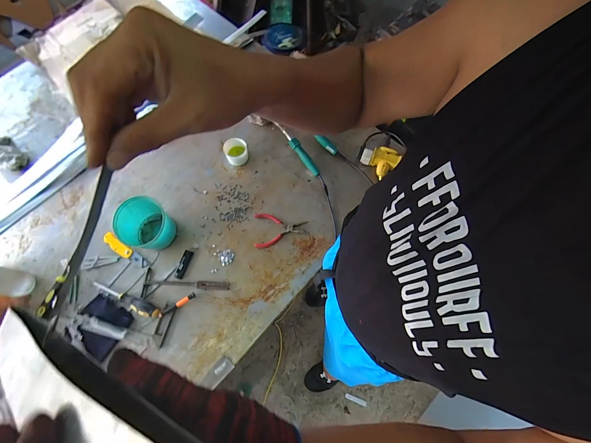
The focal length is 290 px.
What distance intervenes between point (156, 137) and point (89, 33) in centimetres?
116.8

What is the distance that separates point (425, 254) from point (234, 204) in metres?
0.635

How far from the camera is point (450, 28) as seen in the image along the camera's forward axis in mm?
259

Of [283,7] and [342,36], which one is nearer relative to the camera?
[283,7]

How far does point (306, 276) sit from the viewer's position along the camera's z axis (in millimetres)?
774

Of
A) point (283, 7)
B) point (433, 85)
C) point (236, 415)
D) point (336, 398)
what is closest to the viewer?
point (236, 415)

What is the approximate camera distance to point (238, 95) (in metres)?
0.210

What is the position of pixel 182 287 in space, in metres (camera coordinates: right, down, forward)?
(-0.297, 0.174, 0.756)

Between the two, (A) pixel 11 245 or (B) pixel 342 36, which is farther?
(B) pixel 342 36

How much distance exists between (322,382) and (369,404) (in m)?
0.230

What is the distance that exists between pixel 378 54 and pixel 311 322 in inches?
51.87

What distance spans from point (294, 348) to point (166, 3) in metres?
1.566

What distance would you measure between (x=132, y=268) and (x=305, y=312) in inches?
35.43

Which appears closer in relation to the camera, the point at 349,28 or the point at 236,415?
the point at 236,415

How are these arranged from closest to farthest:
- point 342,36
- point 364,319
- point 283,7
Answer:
point 364,319
point 283,7
point 342,36

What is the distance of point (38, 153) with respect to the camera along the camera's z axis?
0.898 m

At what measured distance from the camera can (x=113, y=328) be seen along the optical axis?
710mm

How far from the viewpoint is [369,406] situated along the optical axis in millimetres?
1316

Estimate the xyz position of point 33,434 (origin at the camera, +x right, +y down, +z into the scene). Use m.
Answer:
(-0.130, 0.106, 0.143)

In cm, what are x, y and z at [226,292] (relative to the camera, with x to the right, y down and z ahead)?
(-18.2, 18.6, 75.5)

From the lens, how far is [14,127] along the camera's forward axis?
2.980ft

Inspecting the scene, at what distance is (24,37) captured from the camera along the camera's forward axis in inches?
55.88

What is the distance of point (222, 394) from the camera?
0.186 metres
